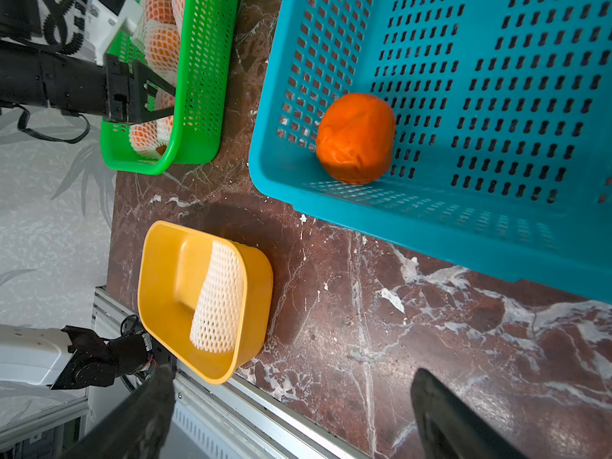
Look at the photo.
Out of the blue basket located at (521, 188) and the yellow tray located at (177, 247), the one positioned farther from the gripper's fingertips is the yellow tray.
Compared with the jaws, the orange located at (355, 136) is further to the right in the image.
the orange located at (355, 136) is the destination; in depth from the camera, the yellow tray located at (177, 247) goes closer
The vertical direction in the picture that takes the yellow tray located at (177, 247) to the orange located at (355, 136) is up.
